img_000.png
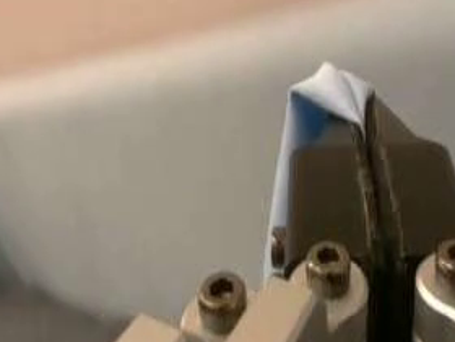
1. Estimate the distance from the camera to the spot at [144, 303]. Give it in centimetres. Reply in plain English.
94.5 cm.
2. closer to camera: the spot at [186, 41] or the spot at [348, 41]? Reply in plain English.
The spot at [348, 41] is closer.
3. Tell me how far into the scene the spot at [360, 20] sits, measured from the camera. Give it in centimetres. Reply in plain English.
It's about 51.8 cm away.
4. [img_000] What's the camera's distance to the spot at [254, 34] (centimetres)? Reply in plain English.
Close to 62.9 cm.
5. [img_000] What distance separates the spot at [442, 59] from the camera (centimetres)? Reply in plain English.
That's 45.7 cm.
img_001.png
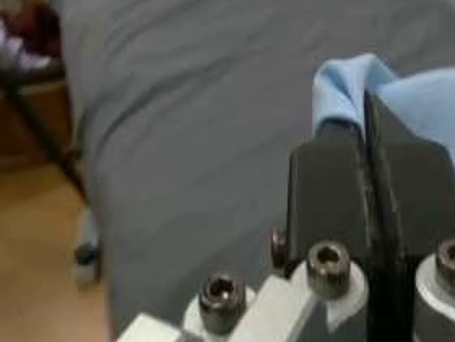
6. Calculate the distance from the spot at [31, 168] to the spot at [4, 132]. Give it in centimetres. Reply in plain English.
9.9 cm
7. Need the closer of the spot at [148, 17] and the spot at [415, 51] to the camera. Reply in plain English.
I'd say the spot at [415, 51].
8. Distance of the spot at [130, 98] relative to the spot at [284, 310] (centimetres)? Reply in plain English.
I get 58.2 cm.
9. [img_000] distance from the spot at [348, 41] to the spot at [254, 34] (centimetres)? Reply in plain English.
It comes to 14.4 cm.
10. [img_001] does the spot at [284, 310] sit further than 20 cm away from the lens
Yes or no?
no
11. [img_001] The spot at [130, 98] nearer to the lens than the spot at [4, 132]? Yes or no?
yes
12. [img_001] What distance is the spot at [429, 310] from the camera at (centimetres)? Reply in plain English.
8.8 cm, roughly.
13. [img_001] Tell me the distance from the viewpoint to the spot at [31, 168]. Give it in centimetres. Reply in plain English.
Maybe 137.6 cm.
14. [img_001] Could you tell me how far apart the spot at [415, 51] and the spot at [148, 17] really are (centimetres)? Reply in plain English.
They're about 38.6 cm apart.
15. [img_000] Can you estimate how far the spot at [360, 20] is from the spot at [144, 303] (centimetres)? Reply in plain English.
The distance is about 58.1 cm.
